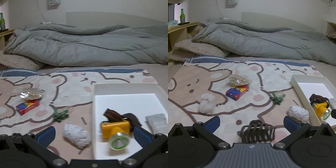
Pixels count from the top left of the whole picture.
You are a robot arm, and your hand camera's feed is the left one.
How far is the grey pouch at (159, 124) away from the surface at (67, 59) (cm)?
66.5 centimetres
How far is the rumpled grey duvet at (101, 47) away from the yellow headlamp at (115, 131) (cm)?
66.4 centimetres
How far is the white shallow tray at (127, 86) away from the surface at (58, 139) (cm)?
32.7 centimetres
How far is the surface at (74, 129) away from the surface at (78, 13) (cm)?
121.2 centimetres
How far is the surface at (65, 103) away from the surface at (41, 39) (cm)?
61.5 centimetres
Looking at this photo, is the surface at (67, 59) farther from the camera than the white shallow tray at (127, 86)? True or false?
true
